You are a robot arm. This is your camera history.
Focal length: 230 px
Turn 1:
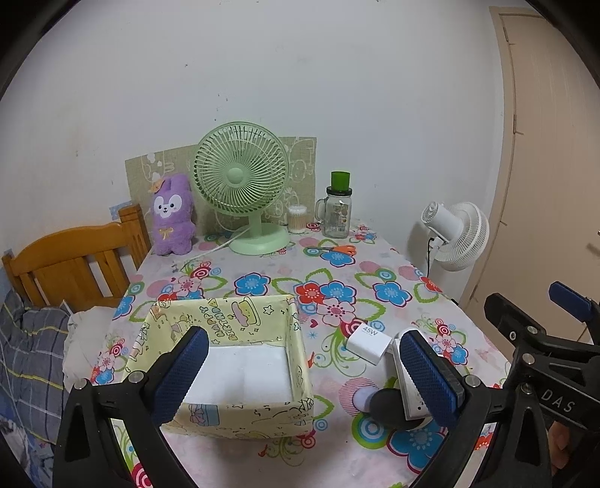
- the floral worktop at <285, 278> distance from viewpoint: 49cm.
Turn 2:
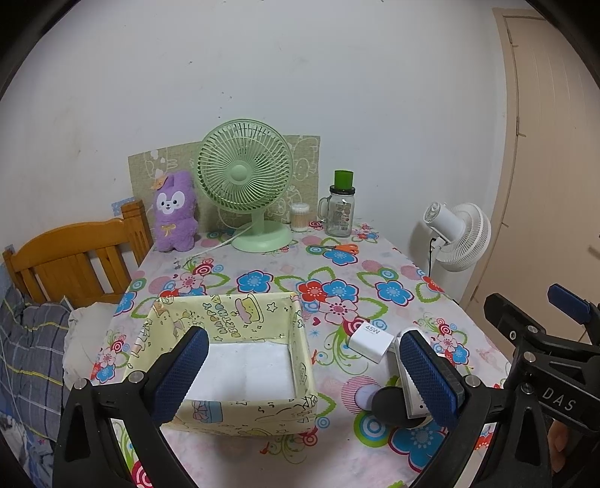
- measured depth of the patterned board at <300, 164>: 66cm.
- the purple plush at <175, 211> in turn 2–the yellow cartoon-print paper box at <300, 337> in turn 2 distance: 50cm.
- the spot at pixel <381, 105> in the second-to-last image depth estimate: 61cm.
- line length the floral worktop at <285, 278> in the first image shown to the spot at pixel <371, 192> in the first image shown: 49cm.
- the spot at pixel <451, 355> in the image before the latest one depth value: 30cm.
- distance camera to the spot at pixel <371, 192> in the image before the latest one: 77cm.
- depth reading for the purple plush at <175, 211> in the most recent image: 53cm.
